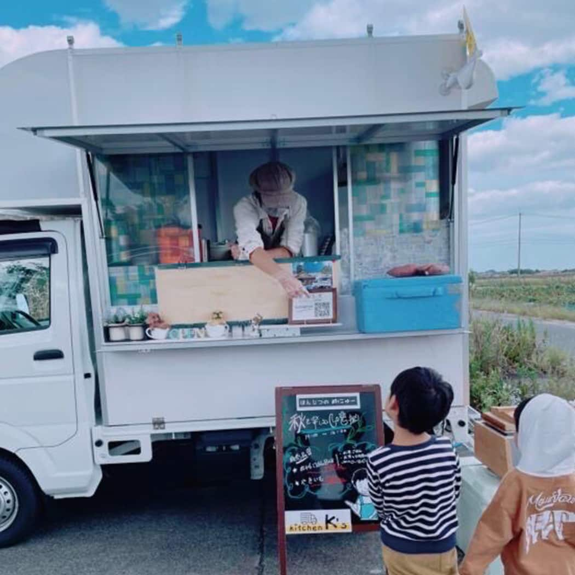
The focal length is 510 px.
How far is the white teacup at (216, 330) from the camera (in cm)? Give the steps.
Edges: (206, 331), (228, 331)
Real size ≈ 13.6 cm
Size in pixels = 228 − 206 = 22 px
Distance = focal length × real size / size in pixels = 510 × 13.6 / 22 = 315.3 cm
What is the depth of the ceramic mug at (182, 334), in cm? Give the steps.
Edges: (167, 335), (194, 335)
Real size ≈ 16.3 cm
Size in pixels = 194 − 167 = 27 px
Distance = focal length × real size / size in pixels = 510 × 16.3 / 27 = 307.9 cm
